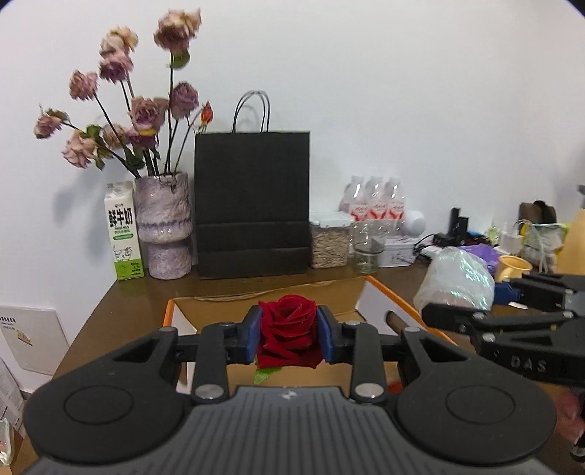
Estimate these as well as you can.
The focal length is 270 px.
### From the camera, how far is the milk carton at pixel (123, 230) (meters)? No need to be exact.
0.56 m.

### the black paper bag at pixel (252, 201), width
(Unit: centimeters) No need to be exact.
25 cm.

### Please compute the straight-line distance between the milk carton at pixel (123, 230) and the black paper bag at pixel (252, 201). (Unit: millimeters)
319 mm.

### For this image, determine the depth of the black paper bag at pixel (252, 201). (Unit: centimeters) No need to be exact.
59 cm.

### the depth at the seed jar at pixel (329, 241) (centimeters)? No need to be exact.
66 cm.

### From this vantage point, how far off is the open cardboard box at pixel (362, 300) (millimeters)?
468 mm.

